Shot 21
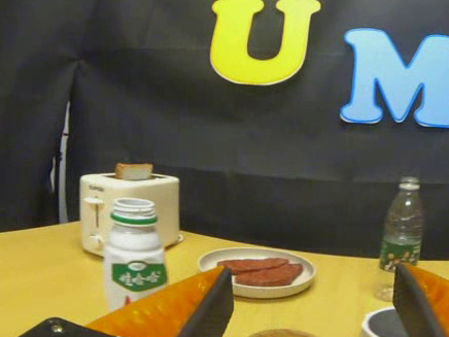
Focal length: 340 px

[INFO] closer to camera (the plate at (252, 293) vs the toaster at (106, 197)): the plate
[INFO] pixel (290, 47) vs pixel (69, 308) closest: pixel (69, 308)
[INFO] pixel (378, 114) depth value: 31.9 inches
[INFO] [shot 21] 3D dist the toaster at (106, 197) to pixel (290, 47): 26.4 inches
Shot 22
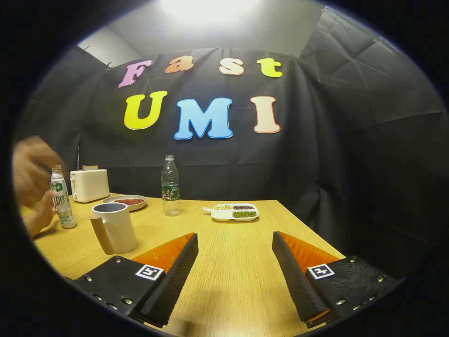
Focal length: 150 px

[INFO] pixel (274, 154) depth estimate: 33.0 inches
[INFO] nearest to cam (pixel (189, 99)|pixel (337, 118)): pixel (337, 118)
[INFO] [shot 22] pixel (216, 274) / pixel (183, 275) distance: 5.0 inches
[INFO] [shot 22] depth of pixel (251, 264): 7.8 inches
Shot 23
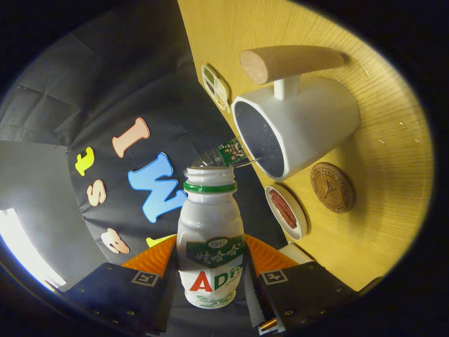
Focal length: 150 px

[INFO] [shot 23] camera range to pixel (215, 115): 31.1 inches
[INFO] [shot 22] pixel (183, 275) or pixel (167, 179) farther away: pixel (167, 179)
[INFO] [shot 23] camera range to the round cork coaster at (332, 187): 7.4 inches
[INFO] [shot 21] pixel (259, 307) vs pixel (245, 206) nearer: pixel (259, 307)
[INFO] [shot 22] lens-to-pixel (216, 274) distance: 6.9 inches
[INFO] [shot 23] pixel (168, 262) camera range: 3.2 inches
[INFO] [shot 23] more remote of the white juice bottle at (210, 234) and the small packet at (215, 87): the small packet
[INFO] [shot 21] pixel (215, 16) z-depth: 37.8 inches
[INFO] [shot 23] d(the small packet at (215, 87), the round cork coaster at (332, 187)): 19.9 inches
